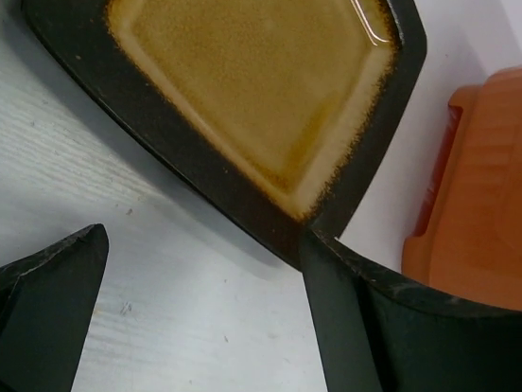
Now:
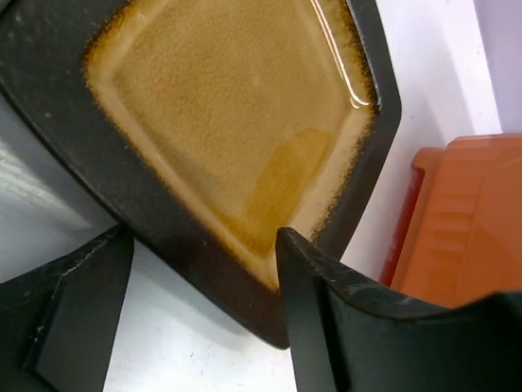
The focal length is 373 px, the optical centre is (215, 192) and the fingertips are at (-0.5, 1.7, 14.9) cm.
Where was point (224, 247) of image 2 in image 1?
[246, 177]
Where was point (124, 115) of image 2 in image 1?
[144, 60]
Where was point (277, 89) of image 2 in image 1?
[290, 31]
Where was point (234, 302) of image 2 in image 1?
[258, 227]
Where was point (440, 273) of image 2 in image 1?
[477, 209]
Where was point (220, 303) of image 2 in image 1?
[245, 227]
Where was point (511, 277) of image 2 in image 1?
out of view
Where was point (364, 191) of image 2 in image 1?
[388, 127]
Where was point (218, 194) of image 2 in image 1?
[238, 132]
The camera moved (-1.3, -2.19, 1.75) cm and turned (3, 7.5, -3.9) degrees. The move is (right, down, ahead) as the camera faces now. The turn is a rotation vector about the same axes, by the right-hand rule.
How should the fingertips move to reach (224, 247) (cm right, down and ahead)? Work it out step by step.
Same point in image 1: (246, 177)
Lens distortion: small
With the camera's turn undone = (246, 177) rotated by (-3, -7.5, 3.9) degrees = (197, 197)
Parallax in y = 197 - 247 = -50 px
Pixels from centre = 197 - 192 = 5 px
Depth = (focal length * move down - pixels from centre * move ahead) / parallax = (373 * (-2.19) - 5 * 1.75) / (-50) = (-816.87 - 8.75) / (-50) = -825.62 / (-50) = 16.5 cm
Right of the camera = (x - centre x) * depth / focal length = (224 - 215) * 16.5 / 373 = 0.4 cm
Down from the camera = (y - centre y) * depth / focal length = (247 - 192) * 16.5 / 373 = 2.4 cm
From the fingertips = (right, down, depth) - fingertips = (0.4, 2.4, 16.5) - (-0.5, 1.7, 14.9) = (0.9, 0.7, 1.6) cm
Between the fingers? maybe
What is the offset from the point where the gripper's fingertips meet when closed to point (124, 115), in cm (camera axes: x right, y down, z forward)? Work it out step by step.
Same point in image 1: (144, 60)
Lens distortion: small
With the camera's turn undone = (144, 60) rotated by (-3, -7.5, 3.9) degrees = (102, 71)
Parallax in y = 71 - 115 = -44 px
Pixels from centre = 71 - 192 = -121 px
Depth = (focal length * move down - pixels from centre * move ahead) / parallax = (373 * (-2.19) - (-121) * 1.75) / (-44) = (-816.87 - (-211.75)) / (-44) = -605.12 / (-44) = 13.8 cm
Right of the camera = (x - centre x) * depth / focal length = (124 - 215) * 13.8 / 373 = -3.4 cm
Down from the camera = (y - centre y) * depth / focal length = (115 - 192) * 13.8 / 373 = -2.8 cm
From the fingertips = (right, down, depth) - fingertips = (-3.4, -2.8, 13.8) - (-0.5, 1.7, 14.9) = (-2.9, -4.5, -1.1) cm
Between the fingers? no
